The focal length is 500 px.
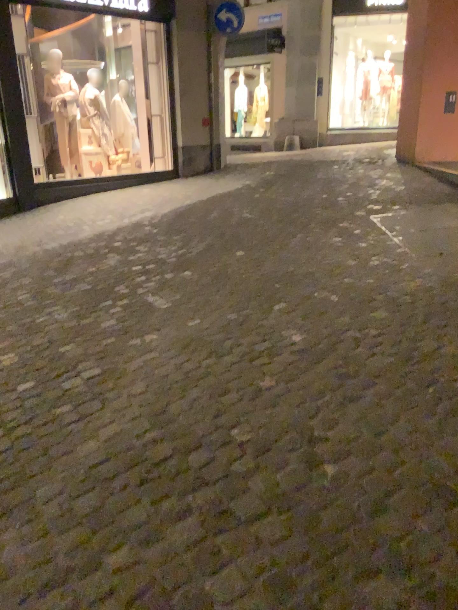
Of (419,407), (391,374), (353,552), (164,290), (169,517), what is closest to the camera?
(353,552)

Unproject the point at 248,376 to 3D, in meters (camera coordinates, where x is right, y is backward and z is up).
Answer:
(0.10, -2.44, -0.38)

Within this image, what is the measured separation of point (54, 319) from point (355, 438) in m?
2.33

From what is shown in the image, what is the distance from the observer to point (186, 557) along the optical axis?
1494 mm

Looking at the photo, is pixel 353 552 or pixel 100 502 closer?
pixel 353 552

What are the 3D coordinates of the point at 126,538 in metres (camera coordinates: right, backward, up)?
(-0.32, -1.59, -0.76)

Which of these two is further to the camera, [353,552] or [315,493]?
[315,493]

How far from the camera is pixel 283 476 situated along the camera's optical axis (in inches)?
69.8

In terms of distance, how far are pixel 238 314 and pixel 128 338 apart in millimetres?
687

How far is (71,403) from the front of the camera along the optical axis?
2412 millimetres

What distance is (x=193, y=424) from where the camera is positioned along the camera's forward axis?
6.98 ft

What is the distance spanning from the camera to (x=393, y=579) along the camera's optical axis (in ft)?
4.47

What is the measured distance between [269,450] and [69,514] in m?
0.74

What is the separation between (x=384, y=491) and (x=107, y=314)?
2289 millimetres

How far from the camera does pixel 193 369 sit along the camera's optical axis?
258 cm

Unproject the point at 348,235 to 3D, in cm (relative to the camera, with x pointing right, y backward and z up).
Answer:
(109, -455, 56)

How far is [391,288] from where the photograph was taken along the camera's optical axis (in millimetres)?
3312

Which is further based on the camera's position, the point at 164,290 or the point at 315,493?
the point at 164,290

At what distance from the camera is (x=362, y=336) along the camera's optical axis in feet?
8.86

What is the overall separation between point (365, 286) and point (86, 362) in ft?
6.11

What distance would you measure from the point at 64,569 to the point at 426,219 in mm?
4423

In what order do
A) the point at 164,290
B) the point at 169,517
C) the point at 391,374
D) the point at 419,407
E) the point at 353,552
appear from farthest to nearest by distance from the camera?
the point at 164,290 → the point at 391,374 → the point at 419,407 → the point at 169,517 → the point at 353,552

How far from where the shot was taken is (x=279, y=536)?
154 cm
